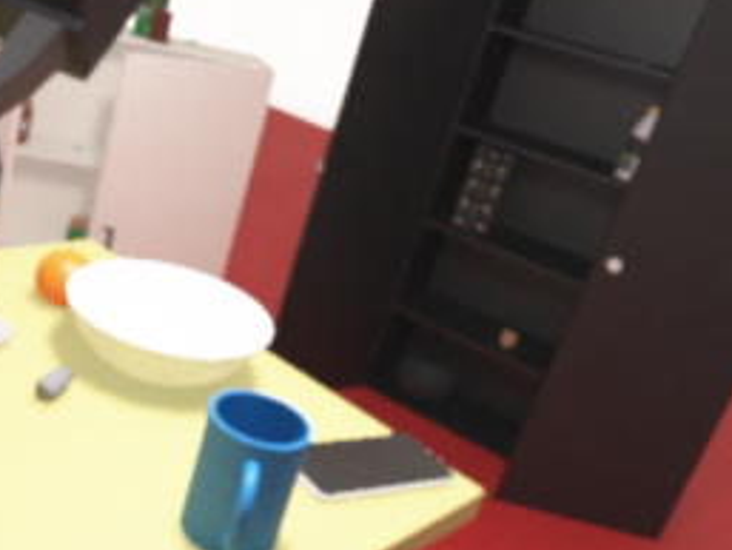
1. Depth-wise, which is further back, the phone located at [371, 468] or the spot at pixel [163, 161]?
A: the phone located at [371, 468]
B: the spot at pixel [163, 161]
B
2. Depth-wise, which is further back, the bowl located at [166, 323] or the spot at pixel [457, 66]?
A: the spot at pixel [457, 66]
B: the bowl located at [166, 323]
A
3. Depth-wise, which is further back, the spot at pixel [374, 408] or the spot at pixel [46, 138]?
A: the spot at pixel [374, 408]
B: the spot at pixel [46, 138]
A
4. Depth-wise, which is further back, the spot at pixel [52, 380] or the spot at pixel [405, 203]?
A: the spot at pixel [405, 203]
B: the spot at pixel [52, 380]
A
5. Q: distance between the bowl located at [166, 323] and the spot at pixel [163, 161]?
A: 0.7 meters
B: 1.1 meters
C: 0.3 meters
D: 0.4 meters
B
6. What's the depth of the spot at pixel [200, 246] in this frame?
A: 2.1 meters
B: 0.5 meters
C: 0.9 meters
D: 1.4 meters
A
